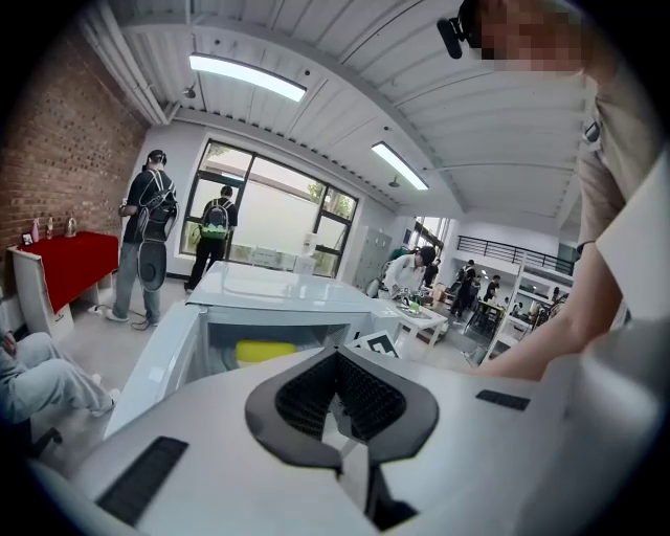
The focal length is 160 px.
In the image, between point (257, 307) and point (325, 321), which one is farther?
point (325, 321)

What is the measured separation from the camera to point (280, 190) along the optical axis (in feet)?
9.75

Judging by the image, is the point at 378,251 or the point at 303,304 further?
the point at 378,251

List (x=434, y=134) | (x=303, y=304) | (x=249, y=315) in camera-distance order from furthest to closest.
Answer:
(x=434, y=134) > (x=303, y=304) > (x=249, y=315)

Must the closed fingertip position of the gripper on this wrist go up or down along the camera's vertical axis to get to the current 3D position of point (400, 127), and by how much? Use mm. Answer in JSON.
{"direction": "up", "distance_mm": 1652}

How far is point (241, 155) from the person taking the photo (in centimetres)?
239.4

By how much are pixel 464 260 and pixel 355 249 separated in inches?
224.59

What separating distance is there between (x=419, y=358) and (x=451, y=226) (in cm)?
623.1

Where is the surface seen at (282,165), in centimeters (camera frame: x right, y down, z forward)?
(-108.0, -213.4, 282.8)

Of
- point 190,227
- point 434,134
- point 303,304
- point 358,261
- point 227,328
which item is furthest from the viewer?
point 358,261

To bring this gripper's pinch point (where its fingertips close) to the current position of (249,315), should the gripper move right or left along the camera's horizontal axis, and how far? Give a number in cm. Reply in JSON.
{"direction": "left", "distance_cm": 14.1}

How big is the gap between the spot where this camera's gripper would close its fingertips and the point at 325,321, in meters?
0.20

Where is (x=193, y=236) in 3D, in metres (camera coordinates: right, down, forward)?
(-2.623, -0.622, 2.328)

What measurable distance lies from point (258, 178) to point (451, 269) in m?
7.95

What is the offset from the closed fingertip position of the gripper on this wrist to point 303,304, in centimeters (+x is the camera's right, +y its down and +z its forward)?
(-7.0, 1.5, 19.3)

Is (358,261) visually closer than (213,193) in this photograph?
No

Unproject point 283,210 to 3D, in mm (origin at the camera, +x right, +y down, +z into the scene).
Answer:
(-1083, -1234, 3128)

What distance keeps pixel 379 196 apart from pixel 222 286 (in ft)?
13.79

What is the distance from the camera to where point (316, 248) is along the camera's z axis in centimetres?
380.0

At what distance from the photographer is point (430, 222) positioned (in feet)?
17.41

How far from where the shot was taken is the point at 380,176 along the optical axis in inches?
117.67

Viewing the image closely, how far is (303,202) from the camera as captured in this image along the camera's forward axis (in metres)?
3.29

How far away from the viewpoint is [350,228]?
158.51 inches

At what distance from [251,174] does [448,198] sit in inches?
160.08

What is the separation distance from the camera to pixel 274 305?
0.859 ft

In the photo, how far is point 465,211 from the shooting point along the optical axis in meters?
2.67

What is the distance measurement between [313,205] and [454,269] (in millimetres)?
6881
